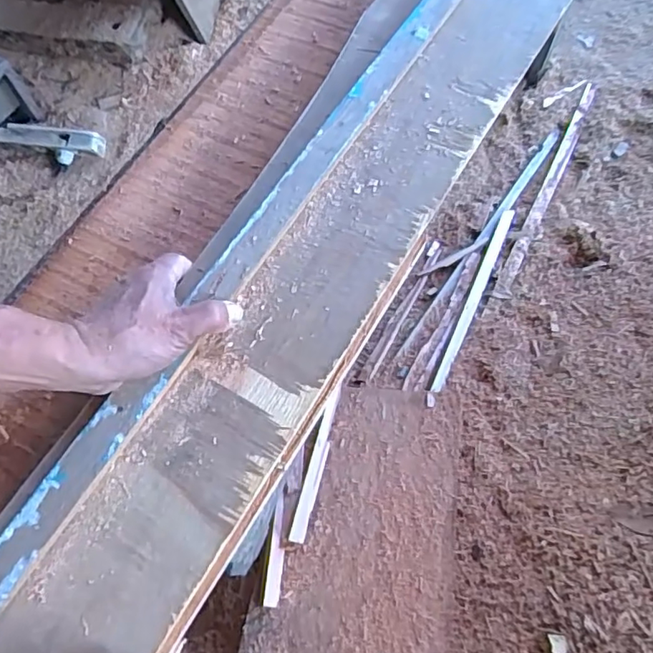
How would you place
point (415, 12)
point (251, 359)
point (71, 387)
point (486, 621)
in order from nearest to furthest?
point (71, 387) < point (251, 359) < point (415, 12) < point (486, 621)

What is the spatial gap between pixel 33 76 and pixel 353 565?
1.318m

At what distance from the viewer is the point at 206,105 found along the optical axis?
57.7 cm

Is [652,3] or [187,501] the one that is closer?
[187,501]

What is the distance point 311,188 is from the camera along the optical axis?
1.532 ft

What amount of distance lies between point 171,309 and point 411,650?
520 mm

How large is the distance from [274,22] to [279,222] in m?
0.310

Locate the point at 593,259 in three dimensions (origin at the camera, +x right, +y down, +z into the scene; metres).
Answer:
(0.476, -0.119, 0.975)

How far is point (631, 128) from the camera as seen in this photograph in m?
1.136

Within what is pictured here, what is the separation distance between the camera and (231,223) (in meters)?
0.473

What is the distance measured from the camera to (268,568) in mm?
739

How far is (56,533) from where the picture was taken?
0.372m

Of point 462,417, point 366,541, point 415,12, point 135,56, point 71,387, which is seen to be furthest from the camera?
point 135,56

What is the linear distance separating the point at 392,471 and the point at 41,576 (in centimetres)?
51.2

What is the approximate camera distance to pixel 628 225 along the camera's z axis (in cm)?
102.3

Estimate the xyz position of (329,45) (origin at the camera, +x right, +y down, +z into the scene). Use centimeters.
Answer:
(0.3, -30.7, 59.7)

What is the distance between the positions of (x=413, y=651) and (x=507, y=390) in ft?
1.283

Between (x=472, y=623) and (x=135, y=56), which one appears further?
(x=135, y=56)

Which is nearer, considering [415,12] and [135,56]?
[415,12]

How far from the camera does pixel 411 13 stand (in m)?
0.555

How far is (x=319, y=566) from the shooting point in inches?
28.81

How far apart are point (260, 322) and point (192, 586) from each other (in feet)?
0.628

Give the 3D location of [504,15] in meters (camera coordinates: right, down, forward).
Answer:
(0.185, -0.323, 0.569)
